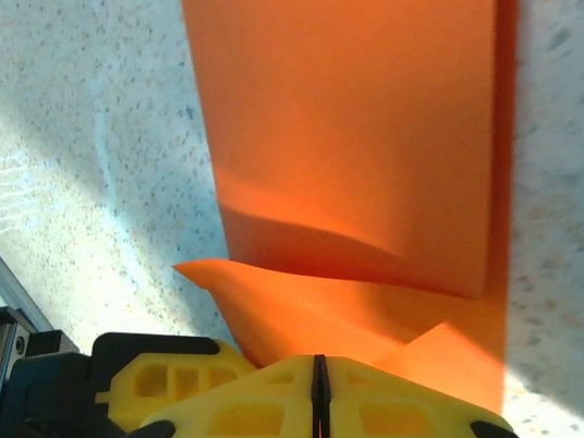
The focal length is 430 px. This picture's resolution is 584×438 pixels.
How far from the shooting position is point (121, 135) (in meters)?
0.19

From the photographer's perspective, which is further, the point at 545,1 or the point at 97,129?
the point at 97,129

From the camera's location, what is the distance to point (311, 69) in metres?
0.11

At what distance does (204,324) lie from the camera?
0.19 m

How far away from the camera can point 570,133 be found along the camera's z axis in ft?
0.23

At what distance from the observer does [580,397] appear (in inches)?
3.18

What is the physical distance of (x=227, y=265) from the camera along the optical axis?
5.81 inches

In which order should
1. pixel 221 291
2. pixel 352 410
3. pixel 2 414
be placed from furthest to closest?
pixel 221 291 > pixel 2 414 > pixel 352 410

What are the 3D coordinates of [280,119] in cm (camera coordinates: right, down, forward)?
(-0.3, -2.8, 12.1)

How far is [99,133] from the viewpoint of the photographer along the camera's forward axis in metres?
0.21

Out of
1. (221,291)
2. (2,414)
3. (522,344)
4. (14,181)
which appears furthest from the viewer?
(14,181)

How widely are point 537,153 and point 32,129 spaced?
302 mm

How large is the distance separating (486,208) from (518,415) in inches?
1.88

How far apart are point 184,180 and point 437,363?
0.11 metres

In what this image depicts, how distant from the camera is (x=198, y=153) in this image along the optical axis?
0.501ft

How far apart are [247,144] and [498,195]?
0.253 ft

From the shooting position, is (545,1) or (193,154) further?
(193,154)

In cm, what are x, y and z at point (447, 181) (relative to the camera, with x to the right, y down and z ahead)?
(3.3, -0.8, 8.9)

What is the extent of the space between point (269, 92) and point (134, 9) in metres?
0.07

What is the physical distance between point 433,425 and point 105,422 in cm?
10.5

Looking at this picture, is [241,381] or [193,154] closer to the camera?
[241,381]

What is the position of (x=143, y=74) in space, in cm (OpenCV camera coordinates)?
(-5.7, -5.5, 16.5)

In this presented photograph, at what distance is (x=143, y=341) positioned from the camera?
0.14 meters
